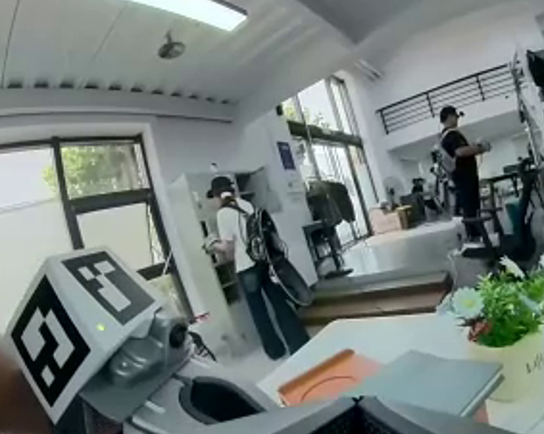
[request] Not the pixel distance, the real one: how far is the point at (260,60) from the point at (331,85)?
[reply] About 3.18 meters apart.
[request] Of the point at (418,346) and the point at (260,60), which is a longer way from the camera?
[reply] The point at (260,60) is farther.
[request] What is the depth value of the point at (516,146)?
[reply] 6.58 meters, roughly.
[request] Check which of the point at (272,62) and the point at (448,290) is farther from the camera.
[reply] Farther: the point at (272,62)
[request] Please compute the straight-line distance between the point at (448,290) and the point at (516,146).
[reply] About 7.53 meters apart.
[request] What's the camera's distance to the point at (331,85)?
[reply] The point at (331,85) sits about 5.85 meters away.
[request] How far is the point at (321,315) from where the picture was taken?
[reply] Approximately 2.94 meters.
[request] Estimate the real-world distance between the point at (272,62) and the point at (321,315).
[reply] Somewhere around 2.87 meters.
